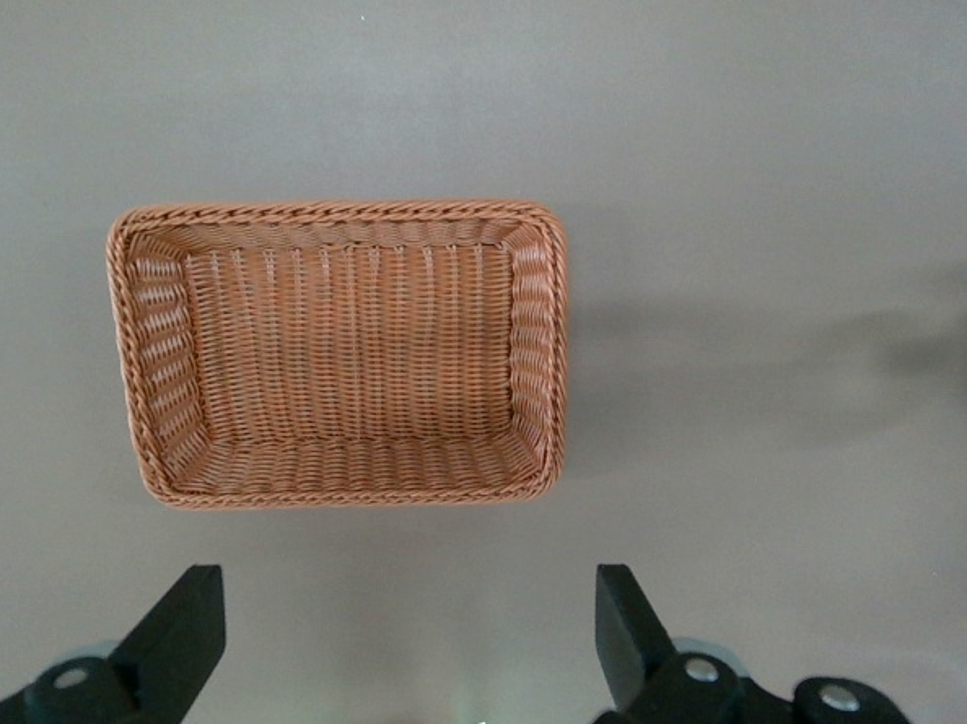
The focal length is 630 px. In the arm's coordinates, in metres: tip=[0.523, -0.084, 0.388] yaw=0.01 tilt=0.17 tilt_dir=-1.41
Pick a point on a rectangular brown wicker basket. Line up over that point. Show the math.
Rectangular brown wicker basket: at (341, 352)
Spot straight below the gripper: (426, 297)
Offset right in the image ≈ -0.075 m
Offset up in the image ≈ -0.045 m
Image right, in the arm's axes = (cos(yaw), sin(yaw)) = (cos(0.01), sin(0.01)) = (1.000, 0.010)
Image up, in the arm's axes = (-sin(yaw), cos(yaw)) = (-0.010, 1.000)
Move = offset right × image right + offset up × image up = -0.075 × (1.000, 0.010) + (-0.045) × (-0.010, 1.000) = (-0.075, -0.046) m
Goal = tip + move = (0.523, -0.084) + (-0.075, -0.046) = (0.448, -0.130) m
Length of the move = √((-0.075)² + (-0.046)²) = 0.088 m
Lined up before moving (within 0.02 m)? 0.088 ≥ 0.02, so no
